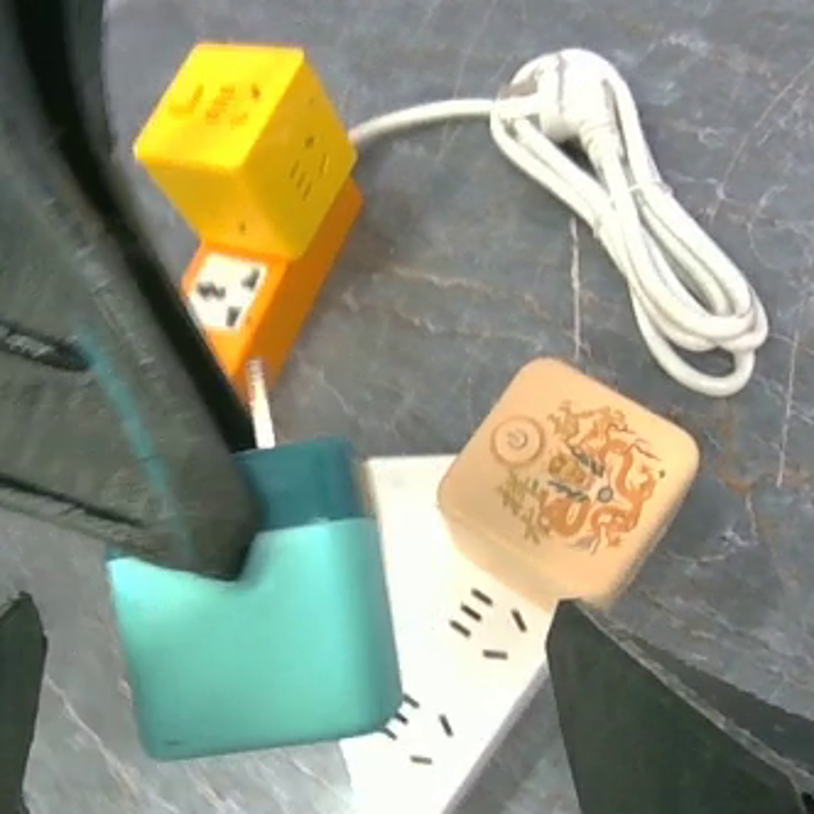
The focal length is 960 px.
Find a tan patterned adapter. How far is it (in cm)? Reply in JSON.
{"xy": [565, 481], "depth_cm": 26.4}
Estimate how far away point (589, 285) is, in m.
0.385
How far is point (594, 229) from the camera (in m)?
0.372
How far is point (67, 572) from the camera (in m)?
0.440
